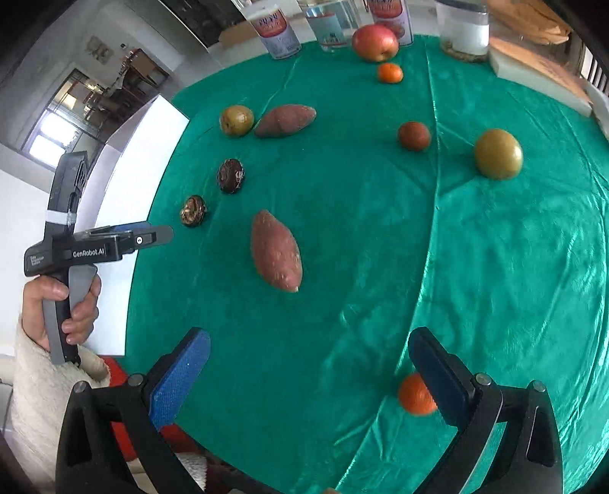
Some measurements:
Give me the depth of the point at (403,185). 7.6 inches
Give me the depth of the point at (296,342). 7.9 inches
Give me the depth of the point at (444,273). 6.5 inches
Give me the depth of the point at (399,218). 7.4 inches
